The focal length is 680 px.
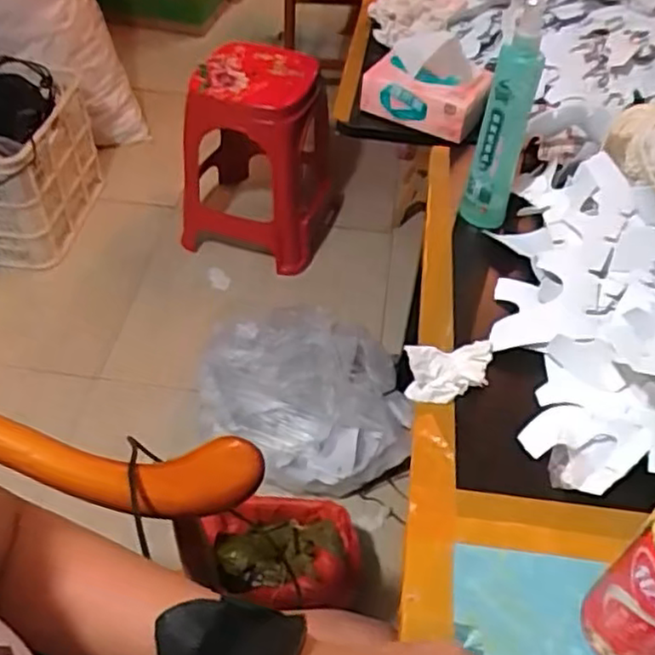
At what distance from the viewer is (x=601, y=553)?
1.525ft

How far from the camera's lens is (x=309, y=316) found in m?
1.45

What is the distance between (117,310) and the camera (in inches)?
59.26

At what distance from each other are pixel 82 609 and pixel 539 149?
0.63m

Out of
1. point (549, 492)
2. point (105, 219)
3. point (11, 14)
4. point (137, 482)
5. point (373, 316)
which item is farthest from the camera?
point (373, 316)

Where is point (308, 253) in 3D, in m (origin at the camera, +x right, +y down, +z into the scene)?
(-0.047, -0.179, 1.641)

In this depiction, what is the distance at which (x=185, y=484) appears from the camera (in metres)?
0.57

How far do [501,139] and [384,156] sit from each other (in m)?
1.37

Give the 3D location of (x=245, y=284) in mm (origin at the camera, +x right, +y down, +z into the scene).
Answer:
(-194, -102, 1597)

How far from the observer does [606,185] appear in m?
0.64

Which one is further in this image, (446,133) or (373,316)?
(373,316)

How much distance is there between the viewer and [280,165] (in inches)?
56.87

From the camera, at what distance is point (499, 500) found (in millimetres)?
492

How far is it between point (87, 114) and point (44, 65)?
0.434ft

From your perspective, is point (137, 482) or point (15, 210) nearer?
point (137, 482)

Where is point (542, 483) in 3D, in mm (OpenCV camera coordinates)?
(159, 115, 498)

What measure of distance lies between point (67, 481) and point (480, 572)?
0.32 metres

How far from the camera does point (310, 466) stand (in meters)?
1.25

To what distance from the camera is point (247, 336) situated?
127.5 centimetres

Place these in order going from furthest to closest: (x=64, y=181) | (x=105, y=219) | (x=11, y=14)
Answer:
(x=105, y=219) > (x=64, y=181) > (x=11, y=14)

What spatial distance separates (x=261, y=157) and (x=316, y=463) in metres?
0.90

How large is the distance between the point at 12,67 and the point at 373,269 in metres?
0.98

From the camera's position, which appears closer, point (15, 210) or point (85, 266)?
point (15, 210)
